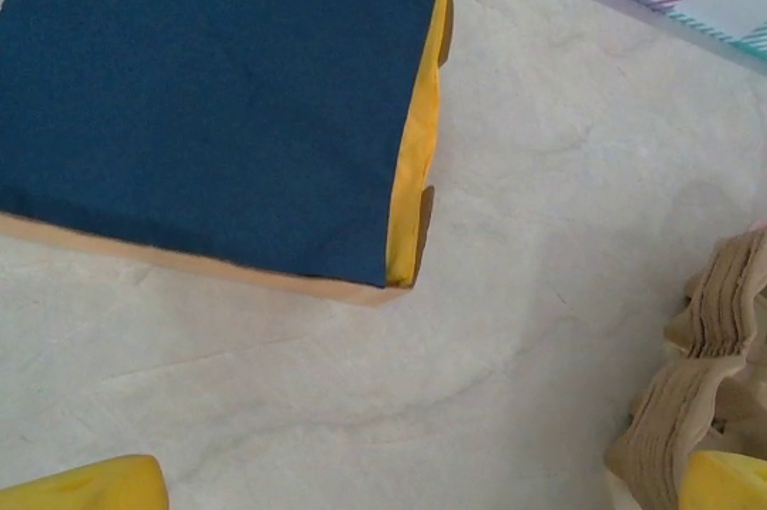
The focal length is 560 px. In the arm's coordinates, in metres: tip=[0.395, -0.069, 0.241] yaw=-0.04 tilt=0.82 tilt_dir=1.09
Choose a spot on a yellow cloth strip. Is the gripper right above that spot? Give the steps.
Yellow cloth strip: pixel (420, 131)
Spot straight below the gripper: (244, 446)
Error right in the image ≈ 0.083 m
Error up in the image ≈ 0.176 m
Image right, in the arm's axes = (cos(yaw), sin(yaw)) = (cos(-0.04), sin(-0.04)) = (0.999, -0.040)
Image up, in the arm's axes = (-sin(yaw), cos(yaw)) = (0.040, 0.999)
Move = error right × image right + error up × image up = 0.083 × (0.999, -0.040) + 0.176 × (0.040, 0.999) = (0.090, 0.173) m
New position = tip + move = (0.395, -0.069) + (0.090, 0.173) = (0.485, 0.104) m
Length of the move = √(0.090² + 0.173²) = 0.195 m
Lined up (within 0.02 m)? 0.195 ≥ 0.02, so no
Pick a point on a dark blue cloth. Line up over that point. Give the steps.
Dark blue cloth: pixel (187, 91)
Spot straight below the gripper: (244, 446)
Error right in the image ≈ -0.045 m
Error up in the image ≈ 0.171 m
Image right, in the arm's axes = (cos(yaw), sin(yaw)) = (cos(-0.04), sin(-0.04)) = (0.999, -0.040)
Image up, in the arm's axes = (-sin(yaw), cos(yaw)) = (0.040, 0.999)
Move = error right × image right + error up × image up = -0.045 × (0.999, -0.040) + 0.171 × (0.040, 0.999) = (-0.038, 0.173) m
New position = tip + move = (0.395, -0.069) + (-0.038, 0.173) = (0.357, 0.104) m
Length of the move = √((-0.038)² + 0.173²) = 0.177 m
Lined up before moving (within 0.02 m)? 0.177 ≥ 0.02, so no
